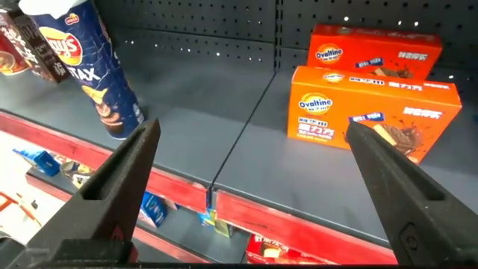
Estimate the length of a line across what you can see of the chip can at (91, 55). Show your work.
True size ≈ 6.4 cm
Opposite edges: (69, 71), (111, 42)
Size in pixels = √((111 − 69)² + (71 − 42)²) = 51 px
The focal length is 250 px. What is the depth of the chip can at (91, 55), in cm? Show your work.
Depth = focal length × true size / size in pixels = 250 × 6.4 / 51 = 31.4 cm
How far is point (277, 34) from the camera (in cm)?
45.0
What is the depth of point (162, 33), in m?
0.544
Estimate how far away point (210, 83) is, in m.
0.483
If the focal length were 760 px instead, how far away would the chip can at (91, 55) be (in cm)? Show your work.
Depth = focal length × true size / size in pixels = 760 × 6.4 / 51 = 95.4 cm
